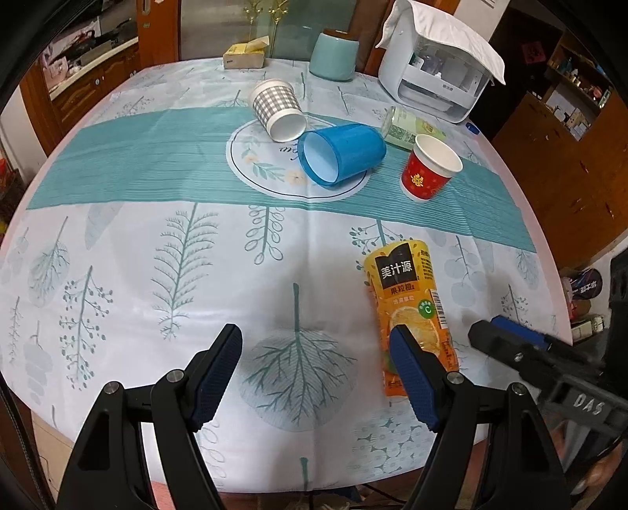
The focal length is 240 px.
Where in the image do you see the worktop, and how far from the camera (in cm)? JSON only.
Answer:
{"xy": [156, 314], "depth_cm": 17.7}

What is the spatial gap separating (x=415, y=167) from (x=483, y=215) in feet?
0.607

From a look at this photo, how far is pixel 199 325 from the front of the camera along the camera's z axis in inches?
7.16

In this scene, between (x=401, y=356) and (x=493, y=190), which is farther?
(x=493, y=190)

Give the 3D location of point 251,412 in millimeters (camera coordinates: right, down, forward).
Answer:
(-47, 114, 160)

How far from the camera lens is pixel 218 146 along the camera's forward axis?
10.98 inches

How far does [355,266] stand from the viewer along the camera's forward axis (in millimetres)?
237

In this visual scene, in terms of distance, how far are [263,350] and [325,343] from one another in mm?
52

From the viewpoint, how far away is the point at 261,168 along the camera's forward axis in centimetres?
27.4

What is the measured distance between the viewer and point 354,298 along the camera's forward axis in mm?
220

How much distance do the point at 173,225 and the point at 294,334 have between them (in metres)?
0.163

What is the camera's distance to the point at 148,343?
0.164m

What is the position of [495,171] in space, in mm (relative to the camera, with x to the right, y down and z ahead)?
(465, -241, 445)

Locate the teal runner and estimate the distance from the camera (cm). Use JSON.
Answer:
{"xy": [137, 156], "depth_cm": 25.0}

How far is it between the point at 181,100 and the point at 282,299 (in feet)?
1.398

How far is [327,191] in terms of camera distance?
0.275 m

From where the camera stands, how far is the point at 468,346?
220 millimetres

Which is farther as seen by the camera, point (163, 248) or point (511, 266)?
point (511, 266)

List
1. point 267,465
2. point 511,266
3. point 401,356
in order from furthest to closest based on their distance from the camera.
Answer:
point 511,266 → point 267,465 → point 401,356
